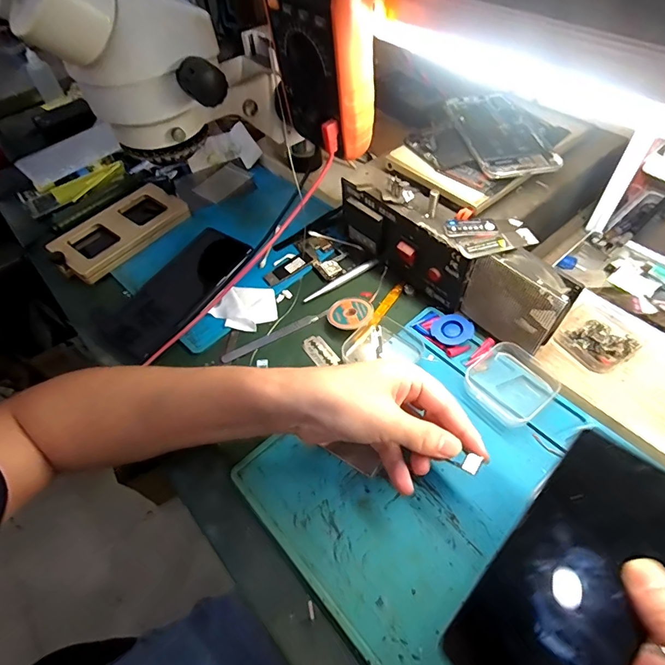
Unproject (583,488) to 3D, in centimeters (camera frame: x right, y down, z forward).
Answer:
(15.1, 9.4, 25.3)

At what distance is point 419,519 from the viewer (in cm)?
31.1

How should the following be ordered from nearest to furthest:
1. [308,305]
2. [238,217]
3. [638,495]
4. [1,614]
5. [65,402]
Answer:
1. [638,495]
2. [65,402]
3. [308,305]
4. [238,217]
5. [1,614]

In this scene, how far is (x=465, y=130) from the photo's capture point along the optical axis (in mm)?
411

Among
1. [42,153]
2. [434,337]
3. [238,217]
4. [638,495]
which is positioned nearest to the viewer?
[638,495]

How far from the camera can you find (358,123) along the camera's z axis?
1.103ft

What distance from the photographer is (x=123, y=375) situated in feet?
1.044

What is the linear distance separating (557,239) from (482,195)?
16.2cm

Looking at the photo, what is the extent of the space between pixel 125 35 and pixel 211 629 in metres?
0.551

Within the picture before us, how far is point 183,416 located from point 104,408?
0.056 metres

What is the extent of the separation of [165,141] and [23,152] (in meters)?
0.393

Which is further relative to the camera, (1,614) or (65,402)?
(1,614)

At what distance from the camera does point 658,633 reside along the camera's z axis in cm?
19.7

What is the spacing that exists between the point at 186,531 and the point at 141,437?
0.867 metres

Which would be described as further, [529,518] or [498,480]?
[498,480]

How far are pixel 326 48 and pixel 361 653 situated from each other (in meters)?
0.405

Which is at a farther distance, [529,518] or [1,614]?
[1,614]

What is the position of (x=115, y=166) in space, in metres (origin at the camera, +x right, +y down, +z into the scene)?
(-0.304, -0.232, 0.588)

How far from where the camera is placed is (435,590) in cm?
28.3

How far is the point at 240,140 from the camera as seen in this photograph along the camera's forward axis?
0.616m

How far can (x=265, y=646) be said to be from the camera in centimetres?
43.2

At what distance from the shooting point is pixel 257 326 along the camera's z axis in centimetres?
43.0

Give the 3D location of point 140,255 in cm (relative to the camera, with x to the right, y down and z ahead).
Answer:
(-23.0, -9.2, 50.4)
